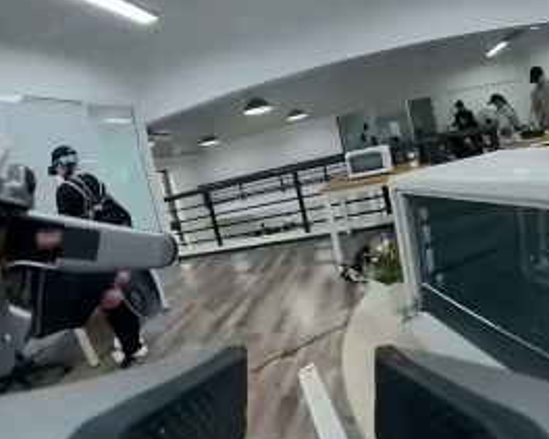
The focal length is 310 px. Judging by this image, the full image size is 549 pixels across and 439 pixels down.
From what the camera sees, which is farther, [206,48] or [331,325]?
[206,48]

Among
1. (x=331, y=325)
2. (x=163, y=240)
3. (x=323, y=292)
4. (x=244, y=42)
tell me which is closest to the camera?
(x=163, y=240)

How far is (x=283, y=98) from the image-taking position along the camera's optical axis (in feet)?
15.466

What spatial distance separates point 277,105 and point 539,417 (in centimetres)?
510.6

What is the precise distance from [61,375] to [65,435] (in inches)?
107.06

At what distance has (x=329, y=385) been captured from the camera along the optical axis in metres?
1.426

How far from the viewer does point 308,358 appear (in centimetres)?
169.3

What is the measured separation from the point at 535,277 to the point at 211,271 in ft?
11.871

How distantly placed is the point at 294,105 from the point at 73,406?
503.8 centimetres

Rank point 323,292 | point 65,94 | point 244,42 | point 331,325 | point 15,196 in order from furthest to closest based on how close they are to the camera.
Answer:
point 244,42
point 65,94
point 323,292
point 331,325
point 15,196

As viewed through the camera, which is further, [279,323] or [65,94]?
[65,94]

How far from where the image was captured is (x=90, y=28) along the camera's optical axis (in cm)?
316.2

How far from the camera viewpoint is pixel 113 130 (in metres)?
3.828

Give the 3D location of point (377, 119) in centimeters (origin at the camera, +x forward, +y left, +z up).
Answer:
(455.1, -158.8, 154.9)

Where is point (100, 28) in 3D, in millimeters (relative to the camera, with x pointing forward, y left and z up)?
(3246, 2183, 2288)

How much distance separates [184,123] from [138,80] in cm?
104.4

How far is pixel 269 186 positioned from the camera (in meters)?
4.486

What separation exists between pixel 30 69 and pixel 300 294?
3.540 m

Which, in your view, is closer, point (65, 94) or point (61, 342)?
point (61, 342)

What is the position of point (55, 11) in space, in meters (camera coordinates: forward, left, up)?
(2.625, 2.403, 2.148)

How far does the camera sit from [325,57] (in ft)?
11.370

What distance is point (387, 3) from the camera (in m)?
3.061

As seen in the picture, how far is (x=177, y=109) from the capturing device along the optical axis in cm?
414.4
